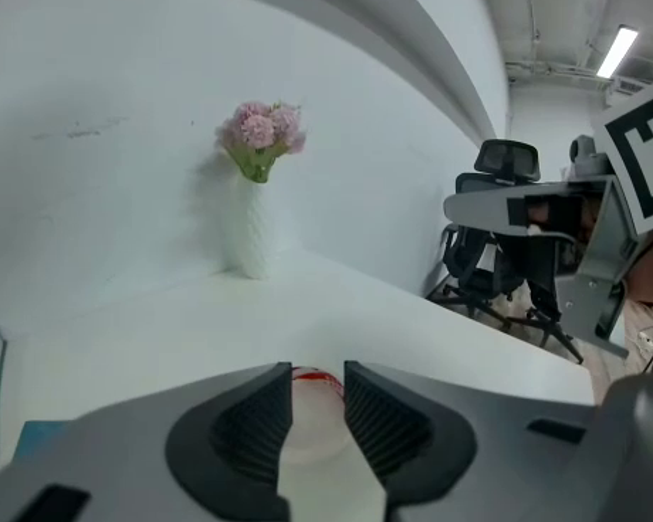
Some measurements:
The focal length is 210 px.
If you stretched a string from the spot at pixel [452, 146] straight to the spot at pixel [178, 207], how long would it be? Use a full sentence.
Measured in 3D, the distance from the spot at pixel [452, 146] to the spot at pixel [178, 207] is 139.9 cm.
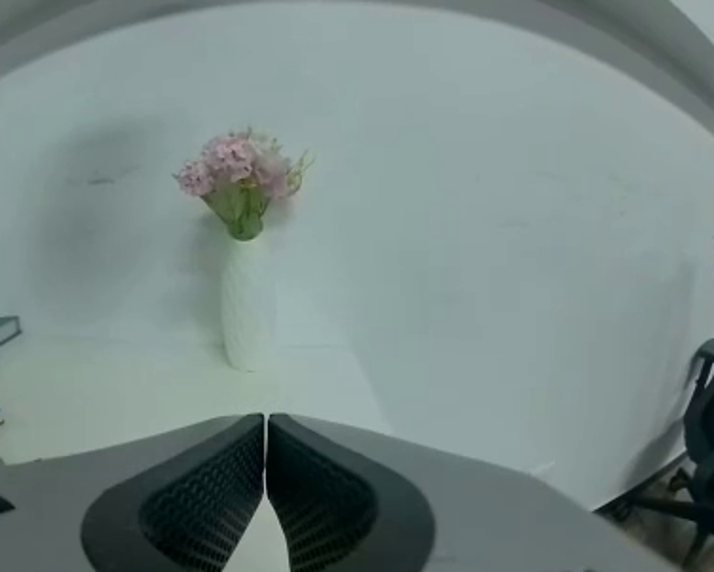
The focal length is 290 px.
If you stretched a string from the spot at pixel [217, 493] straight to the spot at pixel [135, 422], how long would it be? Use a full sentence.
Measured in 3D, the distance from the spot at pixel [217, 493] to the spot at pixel [135, 422] is 26.1 cm.
